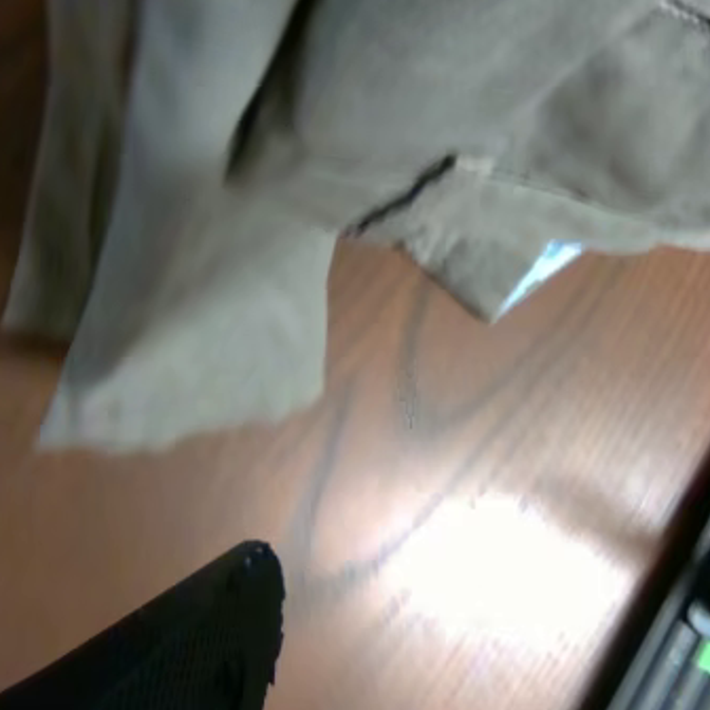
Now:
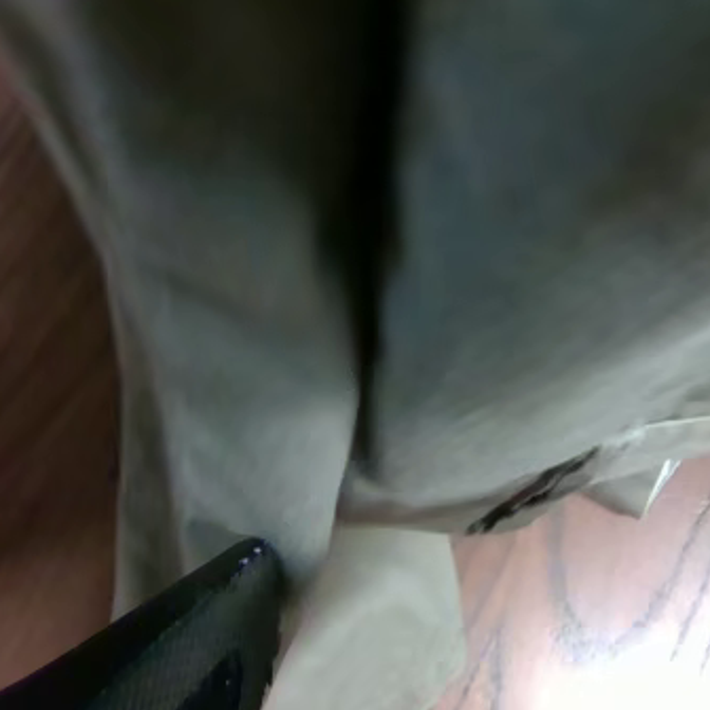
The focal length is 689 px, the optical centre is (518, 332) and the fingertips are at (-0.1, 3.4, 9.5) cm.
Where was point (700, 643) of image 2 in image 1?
[511, 438]
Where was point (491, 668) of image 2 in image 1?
[337, 411]
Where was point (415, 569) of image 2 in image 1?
[291, 292]
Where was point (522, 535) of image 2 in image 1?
[387, 312]
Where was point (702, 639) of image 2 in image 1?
[514, 435]
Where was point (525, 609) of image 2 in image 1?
[374, 373]
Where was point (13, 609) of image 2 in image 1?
out of view
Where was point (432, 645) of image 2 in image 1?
[293, 365]
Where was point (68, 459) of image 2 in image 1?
out of view
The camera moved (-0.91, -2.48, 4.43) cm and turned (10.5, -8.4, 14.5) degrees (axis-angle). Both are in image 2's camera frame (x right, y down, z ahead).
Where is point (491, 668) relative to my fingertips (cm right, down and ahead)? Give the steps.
In image 1: (337, 411)
Lens distortion: small
Corrected for the turn = (337, 411) rotated by (-10.5, 8.4, -14.5) degrees = (477, 570)
Parallax in y = 570 - 668 = -98 px
Pixels from centre = 570 - 332 = 238 px
Depth = (focal length * move down - pixels from centre * move ahead) / parallax = (689 * (-2.48) - 238 * 4.43) / (-98) = (-1708.72 - 1054.34) / (-98) = -2763.06 / (-98) = 28.2 cm
Right of the camera = (x - centre x) * depth / focal length = (491 - 518) * 28.2 / 689 = -1.1 cm
Down from the camera = (y - centre y) * depth / focal length = (668 - 332) * 28.2 / 689 = 13.8 cm
From the fingertips = (right, down, depth) - fingertips = (-1.1, 13.8, 28.2) - (-0.1, 3.4, 9.5) = (-1.0, 10.4, 18.7) cm
Between the fingers? no
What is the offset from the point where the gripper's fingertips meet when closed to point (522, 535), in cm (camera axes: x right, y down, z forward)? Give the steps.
In image 1: (387, 312)
Lens distortion: small
Corrected for the turn = (387, 312) rotated by (-10.5, 8.4, -14.5) degrees = (503, 458)
Parallax in y = 458 - 535 = -77 px
Pixels from centre = 458 - 332 = 126 px
Depth = (focal length * move down - pixels from centre * move ahead) / parallax = (689 * (-2.48) - 126 * 4.43) / (-77) = (-1708.72 - 558.18) / (-77) = -2266.9 / (-77) = 29.4 cm
Right of the camera = (x - centre x) * depth / focal length = (522 - 518) * 29.4 / 689 = 0.2 cm
Down from the camera = (y - centre y) * depth / focal length = (535 - 332) * 29.4 / 689 = 8.7 cm
From the fingertips = (right, down, depth) - fingertips = (0.2, 8.7, 29.4) - (-0.1, 3.4, 9.5) = (0.3, 5.3, 19.9) cm
Between the fingers? no
